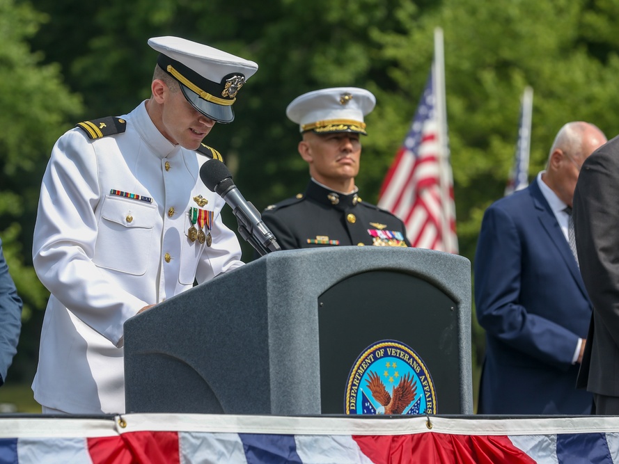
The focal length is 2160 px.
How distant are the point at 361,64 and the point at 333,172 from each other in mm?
30788

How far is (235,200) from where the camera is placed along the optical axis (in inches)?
232

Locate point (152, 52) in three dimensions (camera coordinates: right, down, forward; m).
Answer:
(-3.15, -3.59, 43.15)

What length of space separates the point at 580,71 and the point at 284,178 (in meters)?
10.4

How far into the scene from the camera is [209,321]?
17.6 ft

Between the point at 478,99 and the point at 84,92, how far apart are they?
11.8 meters

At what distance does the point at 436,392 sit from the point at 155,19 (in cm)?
3521

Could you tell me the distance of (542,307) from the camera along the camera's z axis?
33.8 feet

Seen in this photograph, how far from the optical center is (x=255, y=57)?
142ft

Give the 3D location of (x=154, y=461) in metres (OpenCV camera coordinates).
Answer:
(-0.36, 0.53, 5.02)

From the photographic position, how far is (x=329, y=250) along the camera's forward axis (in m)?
5.27

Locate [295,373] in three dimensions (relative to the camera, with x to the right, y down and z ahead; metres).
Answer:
(-0.03, 0.33, 5.08)

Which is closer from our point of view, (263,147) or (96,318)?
(96,318)

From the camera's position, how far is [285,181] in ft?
145

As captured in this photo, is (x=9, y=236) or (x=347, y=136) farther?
(x=9, y=236)

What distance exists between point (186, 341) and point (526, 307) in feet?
16.8

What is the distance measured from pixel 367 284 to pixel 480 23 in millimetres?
31987

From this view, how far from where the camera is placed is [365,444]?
17.6 feet

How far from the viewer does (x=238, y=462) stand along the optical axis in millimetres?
5132

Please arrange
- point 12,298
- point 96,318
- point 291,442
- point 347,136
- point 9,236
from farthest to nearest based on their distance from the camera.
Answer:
point 9,236
point 347,136
point 12,298
point 96,318
point 291,442

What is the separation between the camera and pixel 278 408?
515 centimetres

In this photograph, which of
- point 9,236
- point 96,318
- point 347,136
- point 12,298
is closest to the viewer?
point 96,318

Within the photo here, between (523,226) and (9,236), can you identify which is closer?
(523,226)
